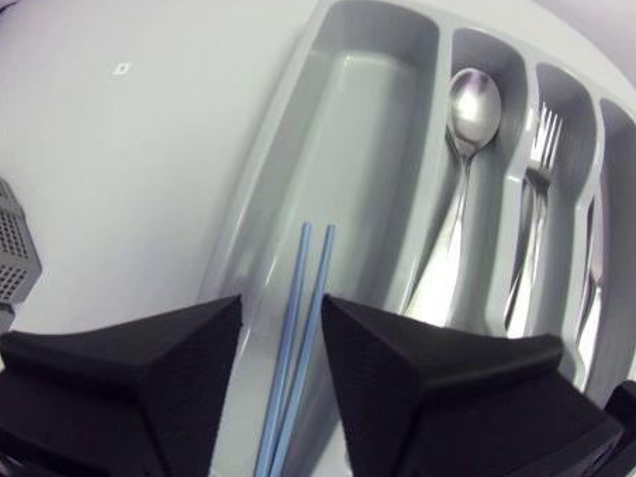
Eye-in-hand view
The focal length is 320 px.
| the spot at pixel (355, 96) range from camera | 218 millimeters |
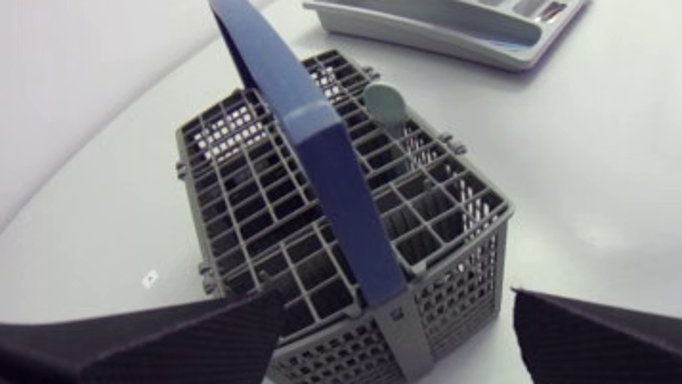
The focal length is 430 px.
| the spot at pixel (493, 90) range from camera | 442 millimeters |
